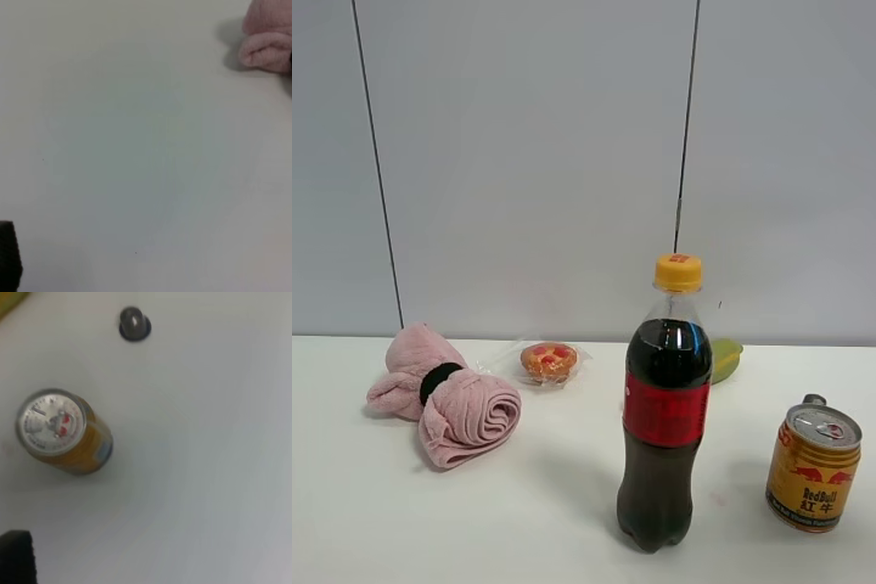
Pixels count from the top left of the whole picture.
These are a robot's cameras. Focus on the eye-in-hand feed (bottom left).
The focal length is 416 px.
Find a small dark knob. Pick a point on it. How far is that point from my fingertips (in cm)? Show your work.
Where the fingertips would meet: pixel (209, 561), depth: about 12.0 cm
Small dark knob: pixel (134, 323), depth: about 44.7 cm
Ahead = object depth - fingertip depth = 44.7 - 12.0 = 32.7 cm
Right of the fingertips: about -7.2 cm
Down from the fingertips: about -17.2 cm
Distance = sqrt(ahead^2 + right^2 + down^2) = sqrt(32.7^2 + (-7.2)^2 + (-17.2)^2) = 37.6 cm
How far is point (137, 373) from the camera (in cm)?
46.1
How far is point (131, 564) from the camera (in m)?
0.411
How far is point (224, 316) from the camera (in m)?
0.479
